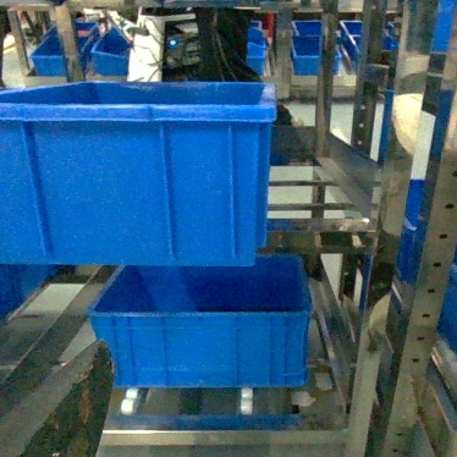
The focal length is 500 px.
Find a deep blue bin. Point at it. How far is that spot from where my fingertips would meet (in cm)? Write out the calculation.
Where the fingertips would meet: pixel (319, 359), depth: about 10.0 cm
Deep blue bin: pixel (187, 326), depth: about 92.6 cm
Ahead = object depth - fingertip depth = 92.6 - 10.0 = 82.6 cm
Right of the fingertips: about -17.6 cm
Down from the fingertips: about 12.5 cm
Total distance = sqrt(ahead^2 + right^2 + down^2) = sqrt(82.6^2 + (-17.6)^2 + 12.5^2) = 85.4 cm
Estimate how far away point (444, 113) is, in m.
0.651
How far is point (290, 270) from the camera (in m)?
1.208
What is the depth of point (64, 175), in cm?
48.9
